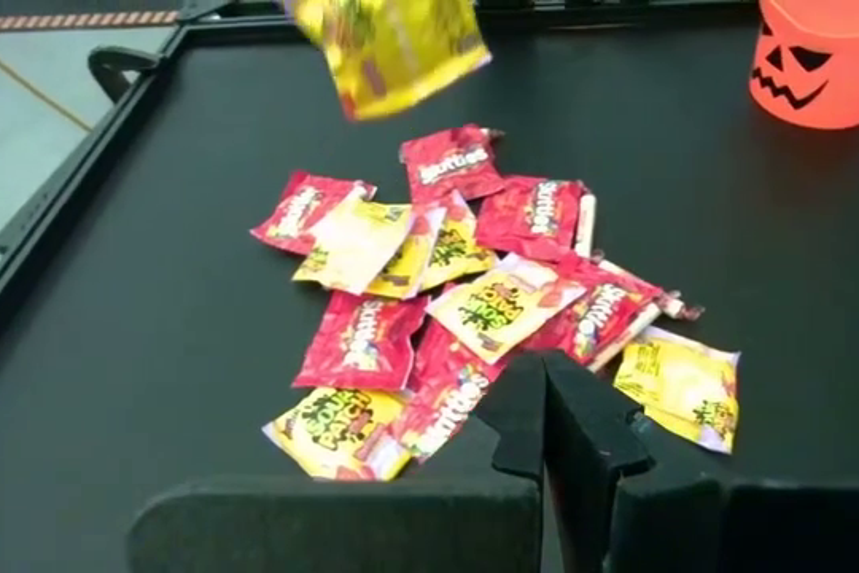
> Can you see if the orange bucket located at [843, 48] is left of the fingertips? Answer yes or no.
No
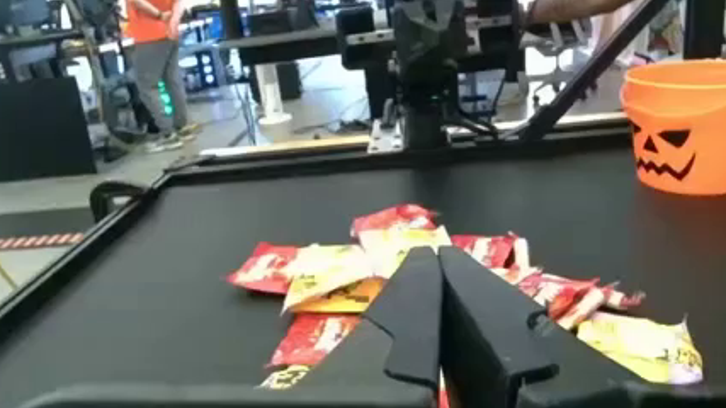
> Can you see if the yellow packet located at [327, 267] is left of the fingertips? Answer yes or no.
Yes
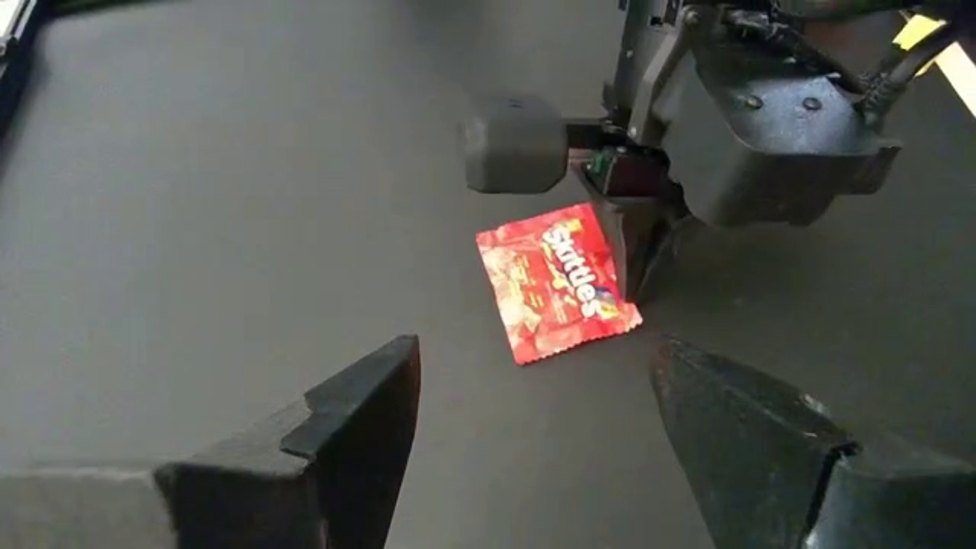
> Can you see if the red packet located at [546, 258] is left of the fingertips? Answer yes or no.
No
